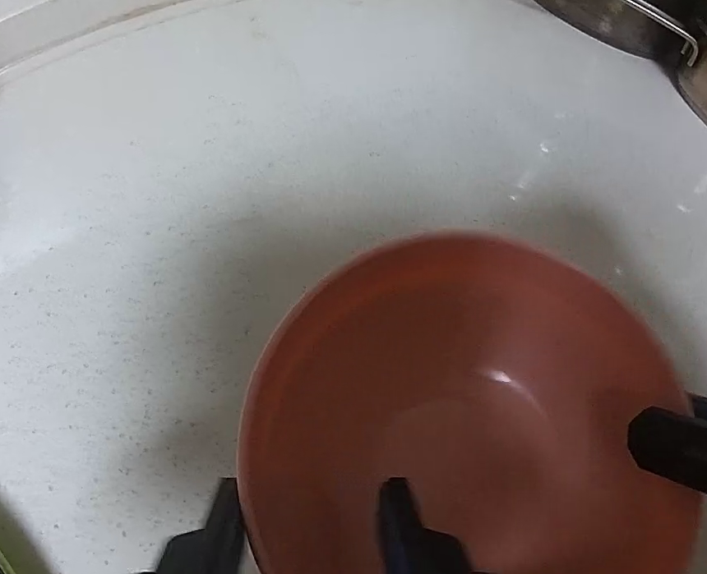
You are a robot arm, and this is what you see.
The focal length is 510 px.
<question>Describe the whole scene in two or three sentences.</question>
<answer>A reddish-orange bowl, empty as far as can be seen, is in front of the camera over a white, speckled surface, with dark gripper parts around it. Shiny metal items show in the top right corner, and a bit of something green is at the bottom left.</answer>
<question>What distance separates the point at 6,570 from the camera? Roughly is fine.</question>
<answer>12 cm.</answer>
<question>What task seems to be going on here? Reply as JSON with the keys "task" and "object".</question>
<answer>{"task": "gripping or handling a bowl", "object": "reddish-orange bowl"}</answer>
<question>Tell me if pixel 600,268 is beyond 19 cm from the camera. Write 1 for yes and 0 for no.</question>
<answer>1</answer>
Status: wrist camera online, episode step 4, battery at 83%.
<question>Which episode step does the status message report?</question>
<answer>The status message reports episode step 4.</answer>
